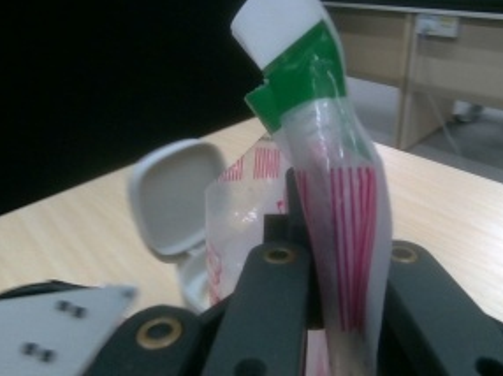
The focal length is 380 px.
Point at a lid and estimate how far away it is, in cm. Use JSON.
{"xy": [173, 173], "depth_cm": 25.5}
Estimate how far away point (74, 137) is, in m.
0.82
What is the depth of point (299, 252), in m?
0.08
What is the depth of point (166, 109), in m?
0.95
